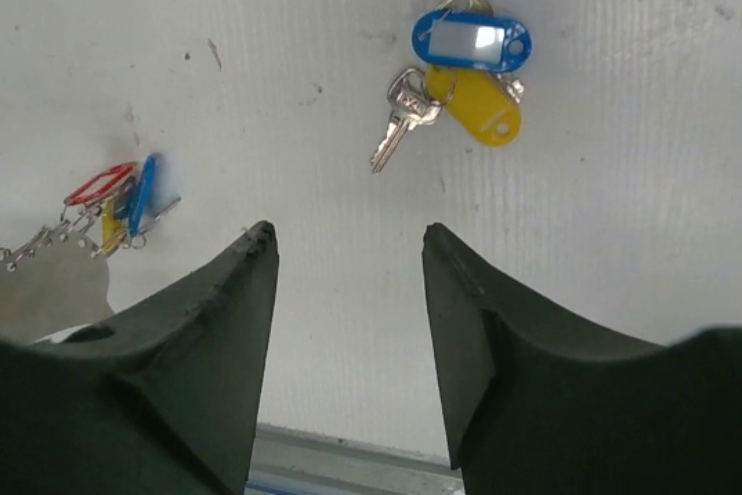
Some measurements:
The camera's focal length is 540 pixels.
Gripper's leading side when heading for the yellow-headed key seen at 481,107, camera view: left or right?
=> Right.
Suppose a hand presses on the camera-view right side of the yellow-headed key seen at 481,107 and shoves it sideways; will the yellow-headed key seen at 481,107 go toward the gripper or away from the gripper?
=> Toward the gripper.
